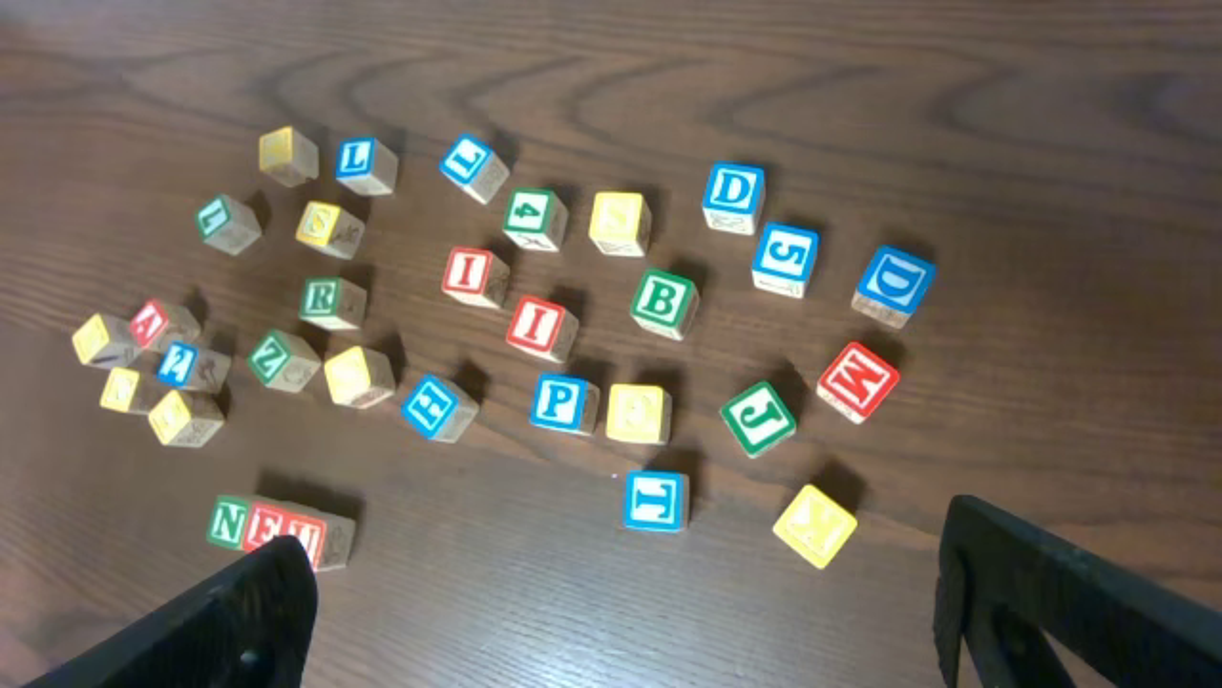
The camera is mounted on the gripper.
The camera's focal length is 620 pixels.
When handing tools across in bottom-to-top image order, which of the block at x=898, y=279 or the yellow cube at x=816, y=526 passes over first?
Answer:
the yellow cube
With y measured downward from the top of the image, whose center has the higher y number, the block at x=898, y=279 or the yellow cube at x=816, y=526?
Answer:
the yellow cube
